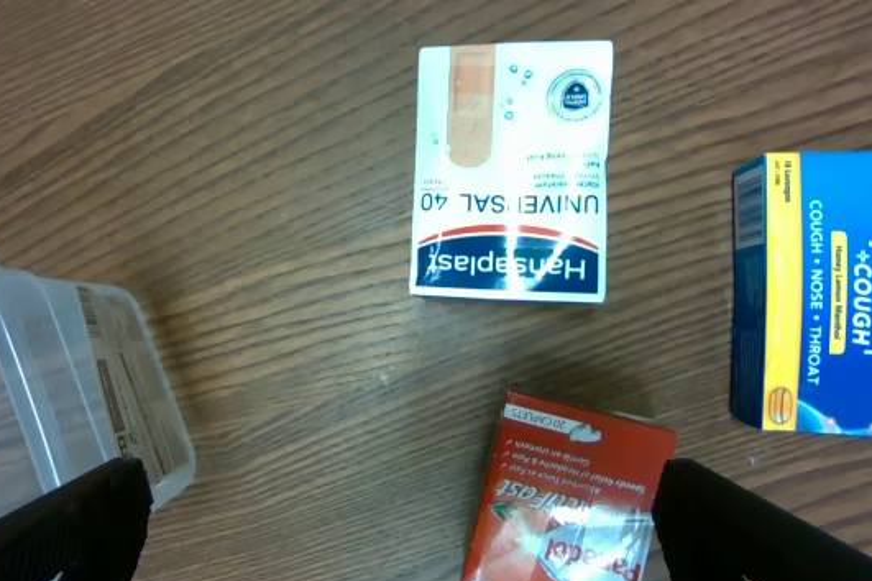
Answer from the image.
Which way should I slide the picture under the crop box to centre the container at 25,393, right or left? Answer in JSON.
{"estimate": "right"}
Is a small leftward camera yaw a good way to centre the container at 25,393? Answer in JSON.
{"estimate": "yes"}
